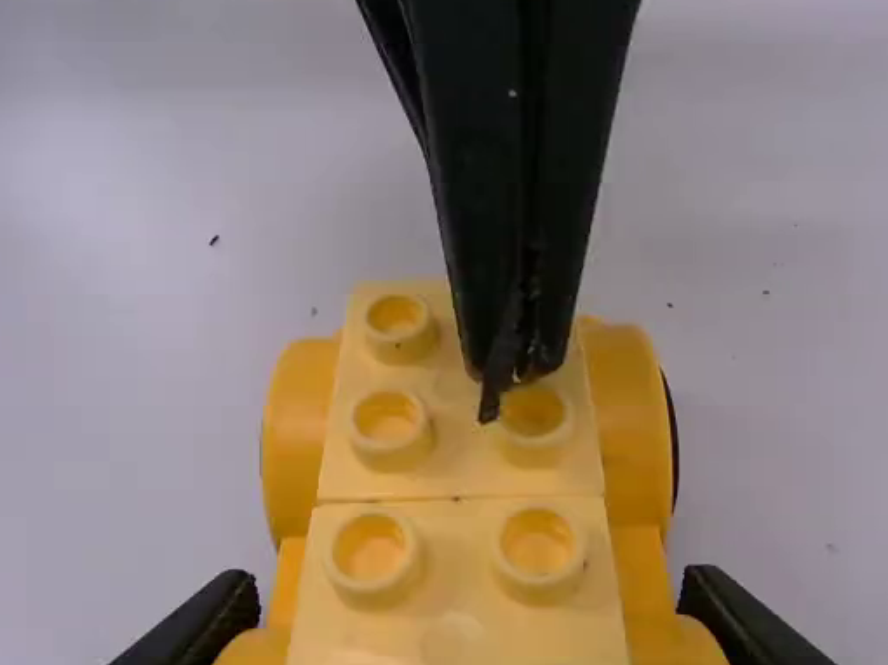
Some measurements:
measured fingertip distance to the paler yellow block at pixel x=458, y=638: 3.1 cm
